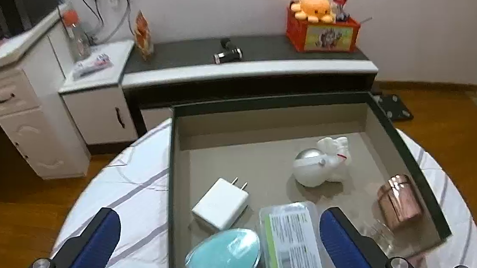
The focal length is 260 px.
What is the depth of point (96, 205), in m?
0.29
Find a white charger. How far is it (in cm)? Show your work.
Location: (222, 205)
Opposite edges: (209, 189), (239, 215)
Apparent size = √((239 − 209)² + (215 − 189)²) = 40 px
Physical size ≈ 4.1 cm
Distance from the camera = focal length × physical size / apparent size = 260 × 4.1 / 40 = 26.6 cm
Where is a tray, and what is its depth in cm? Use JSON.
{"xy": [250, 139], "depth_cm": 34.5}
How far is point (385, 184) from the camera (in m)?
0.24
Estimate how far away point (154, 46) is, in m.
1.23
